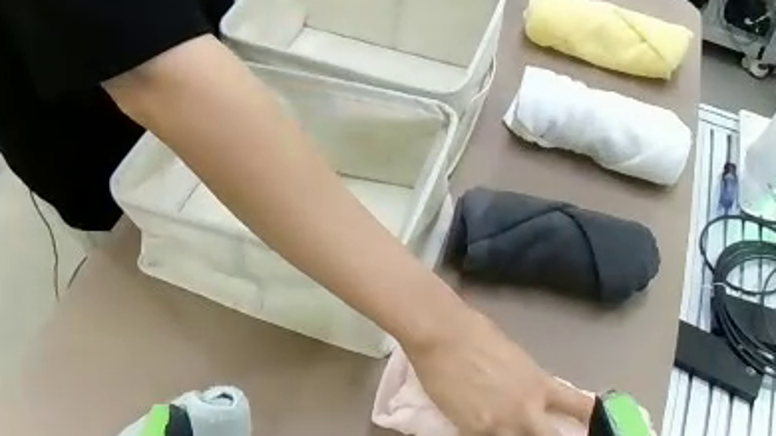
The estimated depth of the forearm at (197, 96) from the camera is 0.47 metres.
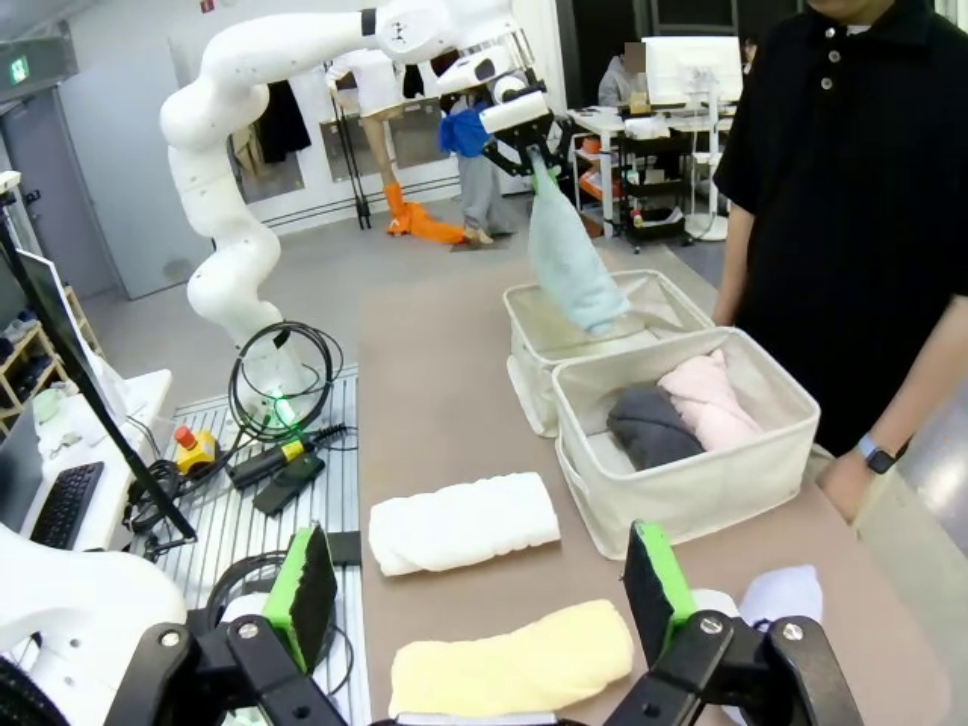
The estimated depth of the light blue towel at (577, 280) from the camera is 0.71 metres.
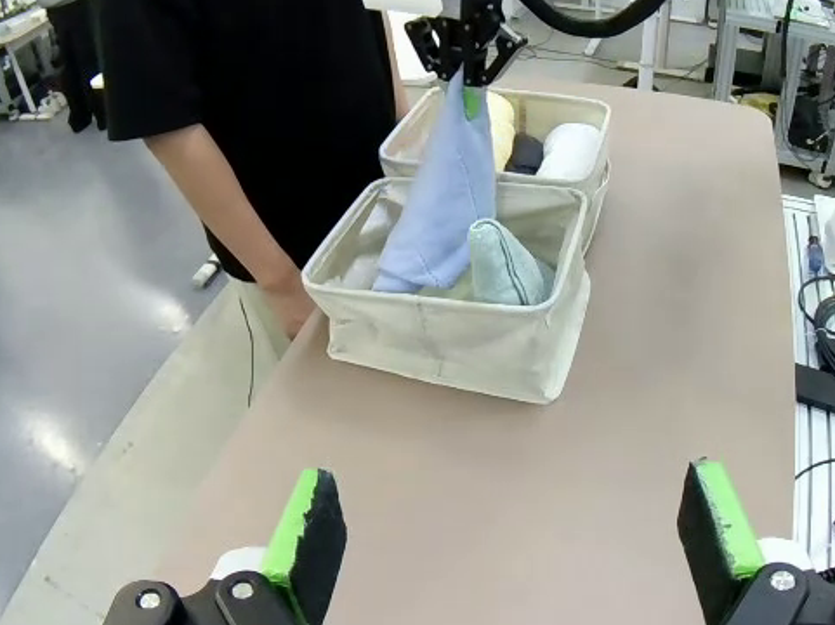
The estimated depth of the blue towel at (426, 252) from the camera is 0.62 metres.
